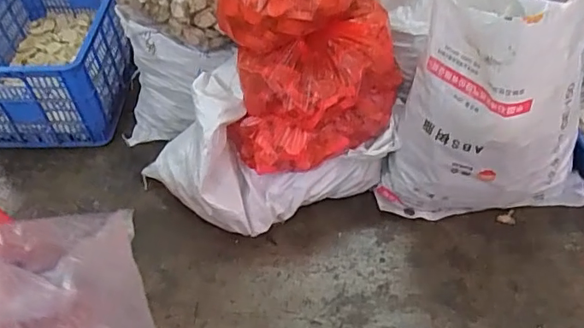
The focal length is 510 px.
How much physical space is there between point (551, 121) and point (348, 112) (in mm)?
413

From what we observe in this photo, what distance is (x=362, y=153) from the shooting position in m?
1.21

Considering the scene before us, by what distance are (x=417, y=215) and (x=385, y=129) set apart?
23.5cm

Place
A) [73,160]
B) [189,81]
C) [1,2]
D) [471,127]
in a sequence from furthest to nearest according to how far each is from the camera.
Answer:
[1,2]
[73,160]
[189,81]
[471,127]

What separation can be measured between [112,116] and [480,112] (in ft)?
3.31

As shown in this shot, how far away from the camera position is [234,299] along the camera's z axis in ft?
3.84

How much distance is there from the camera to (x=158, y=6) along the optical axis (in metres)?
1.18

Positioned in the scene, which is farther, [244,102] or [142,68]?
[142,68]

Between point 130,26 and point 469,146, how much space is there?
876 millimetres

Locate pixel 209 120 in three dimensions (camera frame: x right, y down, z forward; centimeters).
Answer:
(-18.3, -9.7, 112.4)

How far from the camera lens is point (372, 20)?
1.16 metres

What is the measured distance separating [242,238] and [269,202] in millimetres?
124

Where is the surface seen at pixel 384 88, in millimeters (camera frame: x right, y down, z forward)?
(222, -184, 1227)

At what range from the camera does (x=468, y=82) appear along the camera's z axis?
103.2cm

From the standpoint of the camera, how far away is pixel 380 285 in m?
1.18

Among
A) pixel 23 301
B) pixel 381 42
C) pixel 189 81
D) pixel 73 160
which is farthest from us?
pixel 73 160

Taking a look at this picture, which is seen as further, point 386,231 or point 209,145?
point 386,231

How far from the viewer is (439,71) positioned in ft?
3.56

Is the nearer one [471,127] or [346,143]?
[471,127]

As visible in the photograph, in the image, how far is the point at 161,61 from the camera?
1304 millimetres

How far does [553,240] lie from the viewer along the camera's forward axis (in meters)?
1.23

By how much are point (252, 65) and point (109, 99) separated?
0.59 meters

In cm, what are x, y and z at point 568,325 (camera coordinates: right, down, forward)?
(58.4, 33.9, 111.7)
